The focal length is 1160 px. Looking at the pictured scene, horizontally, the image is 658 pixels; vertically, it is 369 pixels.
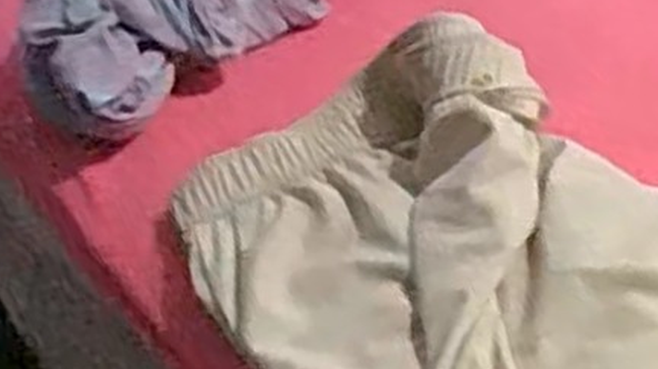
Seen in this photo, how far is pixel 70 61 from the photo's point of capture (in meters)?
0.86

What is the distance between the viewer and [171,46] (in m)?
0.88

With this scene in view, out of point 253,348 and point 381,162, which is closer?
point 253,348

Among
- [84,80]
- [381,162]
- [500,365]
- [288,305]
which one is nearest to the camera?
[500,365]

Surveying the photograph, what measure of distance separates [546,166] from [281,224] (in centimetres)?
17.0

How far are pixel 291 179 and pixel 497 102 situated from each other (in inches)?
5.97

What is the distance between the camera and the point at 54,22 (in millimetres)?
869

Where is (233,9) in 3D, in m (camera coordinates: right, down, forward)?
(-0.075, -0.138, 0.940)

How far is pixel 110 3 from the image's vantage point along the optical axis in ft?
2.84

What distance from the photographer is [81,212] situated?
2.818 ft

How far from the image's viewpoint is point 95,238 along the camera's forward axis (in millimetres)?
843

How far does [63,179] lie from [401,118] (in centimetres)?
26.4

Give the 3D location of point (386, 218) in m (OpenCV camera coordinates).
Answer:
(0.035, 0.021, 0.717)

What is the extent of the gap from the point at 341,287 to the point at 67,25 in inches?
12.55

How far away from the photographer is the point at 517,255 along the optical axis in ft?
2.13

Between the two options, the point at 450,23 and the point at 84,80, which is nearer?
the point at 450,23

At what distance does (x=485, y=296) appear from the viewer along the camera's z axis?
0.64 metres

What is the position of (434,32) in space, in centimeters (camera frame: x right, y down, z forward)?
(6.8, -9.7, 74.4)

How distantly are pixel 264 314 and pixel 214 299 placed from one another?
0.160 feet

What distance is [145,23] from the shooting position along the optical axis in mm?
874

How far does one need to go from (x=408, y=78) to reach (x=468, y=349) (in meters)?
0.23

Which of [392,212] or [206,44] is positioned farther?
[206,44]

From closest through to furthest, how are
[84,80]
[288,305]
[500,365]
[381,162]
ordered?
[500,365] < [288,305] < [381,162] < [84,80]
